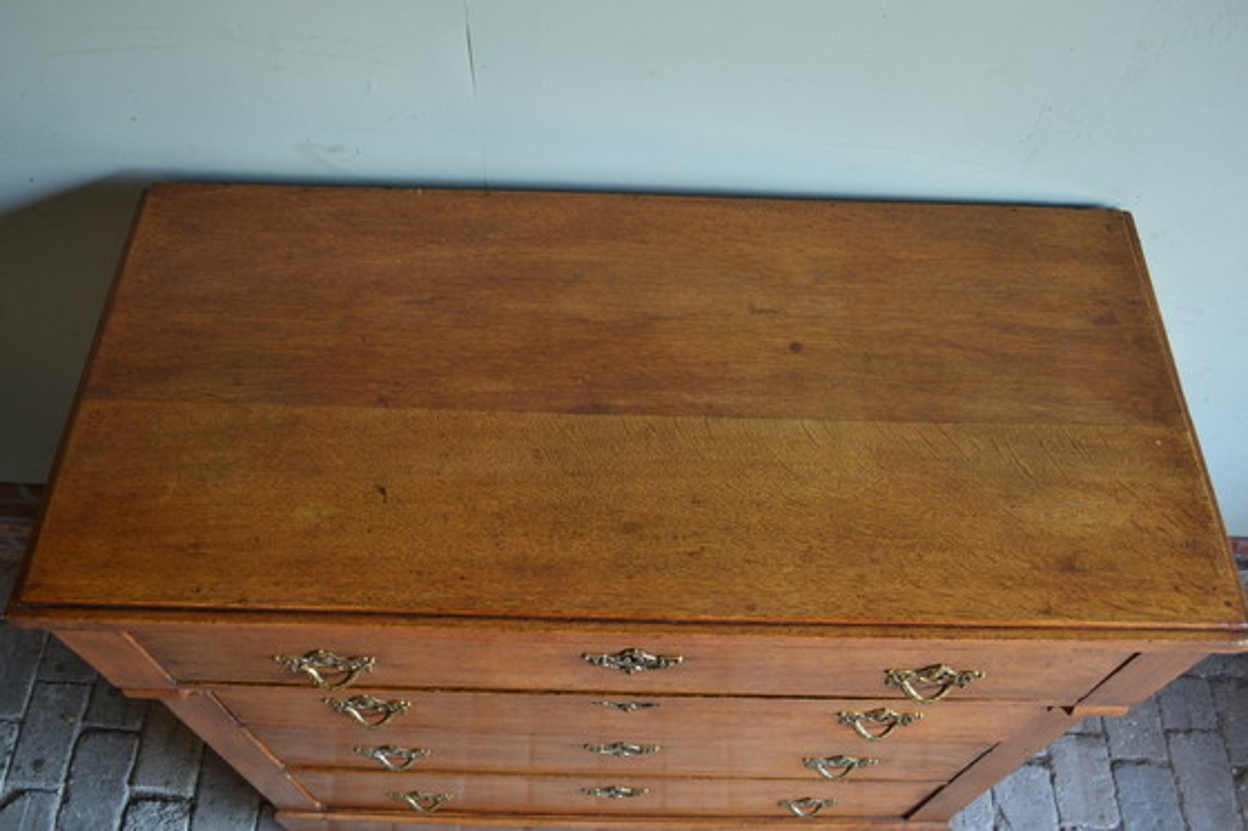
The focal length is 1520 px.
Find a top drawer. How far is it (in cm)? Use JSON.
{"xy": [634, 665], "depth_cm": 147.7}
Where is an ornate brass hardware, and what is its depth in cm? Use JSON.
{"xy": [328, 669], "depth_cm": 153.9}
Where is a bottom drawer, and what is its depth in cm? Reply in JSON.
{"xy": [613, 794], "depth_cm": 193.8}
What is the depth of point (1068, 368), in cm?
154.4
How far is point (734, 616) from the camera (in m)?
1.400
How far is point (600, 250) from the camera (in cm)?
160.6
